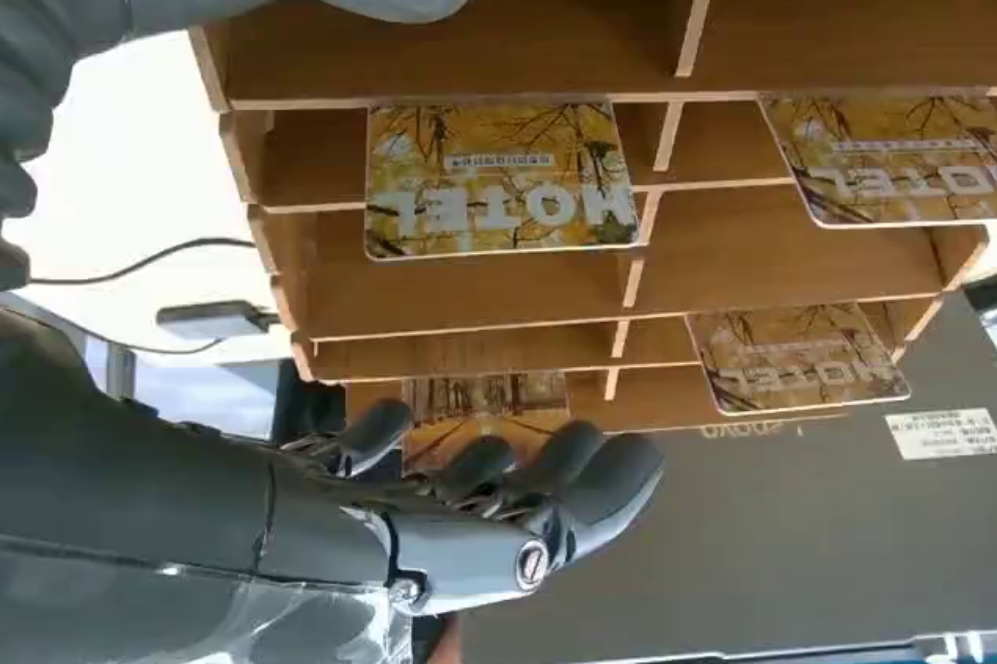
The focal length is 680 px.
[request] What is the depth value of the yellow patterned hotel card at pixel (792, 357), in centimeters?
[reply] Approx. 19.6 centimeters
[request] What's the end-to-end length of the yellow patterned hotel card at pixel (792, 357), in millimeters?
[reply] Approx. 53 millimeters
